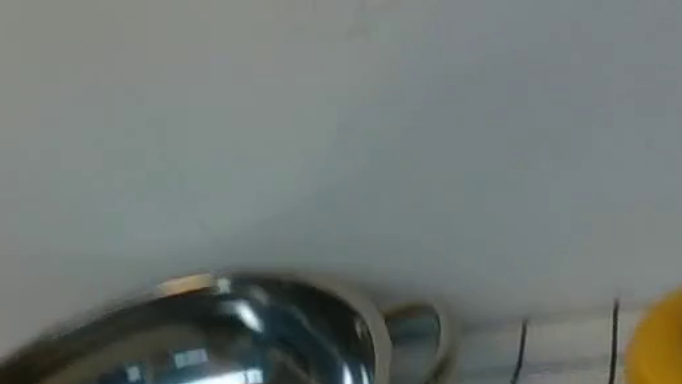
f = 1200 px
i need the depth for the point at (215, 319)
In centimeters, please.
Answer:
about 65 centimeters
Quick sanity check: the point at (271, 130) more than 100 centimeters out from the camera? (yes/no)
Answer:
no
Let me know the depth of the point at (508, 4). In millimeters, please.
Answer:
about 560 millimeters
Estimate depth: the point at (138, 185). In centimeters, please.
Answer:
about 65 centimeters
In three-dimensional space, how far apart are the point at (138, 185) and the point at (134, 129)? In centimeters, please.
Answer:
about 3 centimeters
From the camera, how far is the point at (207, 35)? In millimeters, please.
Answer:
about 595 millimeters
